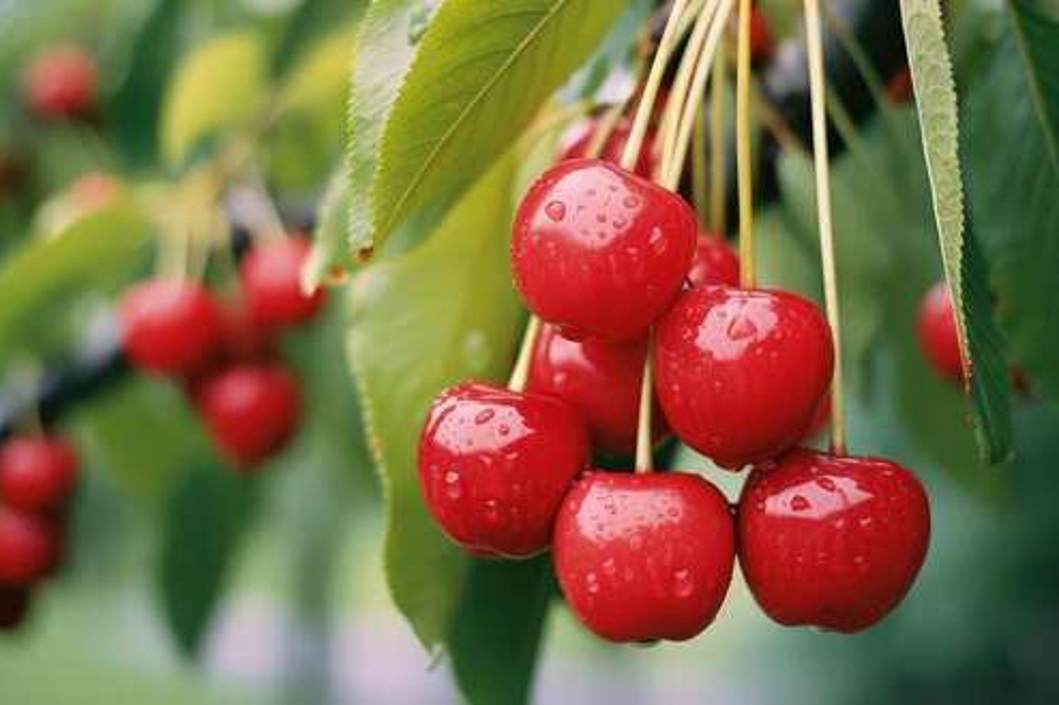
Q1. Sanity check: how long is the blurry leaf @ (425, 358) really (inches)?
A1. 3

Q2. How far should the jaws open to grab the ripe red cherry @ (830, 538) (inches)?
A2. 1

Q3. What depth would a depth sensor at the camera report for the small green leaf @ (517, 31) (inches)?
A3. 10

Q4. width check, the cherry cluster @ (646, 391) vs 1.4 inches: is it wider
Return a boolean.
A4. true

